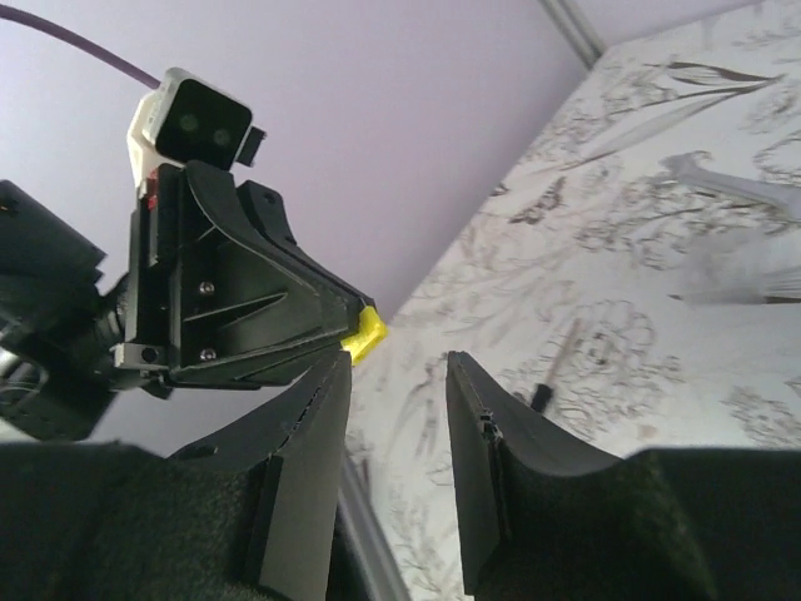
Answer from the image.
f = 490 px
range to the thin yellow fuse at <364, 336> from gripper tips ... 2.3 cm
